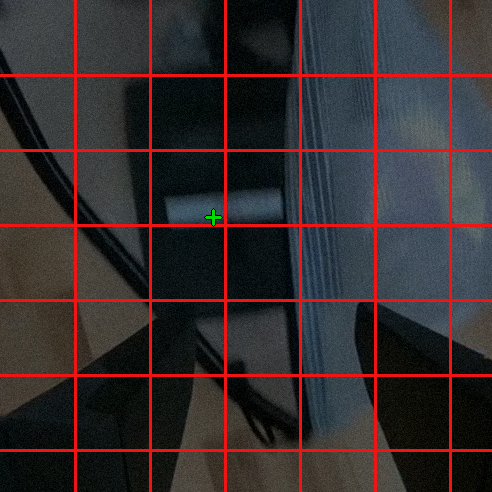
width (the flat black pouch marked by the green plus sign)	0.086 meters.
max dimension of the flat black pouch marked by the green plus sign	0.152 meters.
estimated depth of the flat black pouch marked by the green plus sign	0.264 meters.
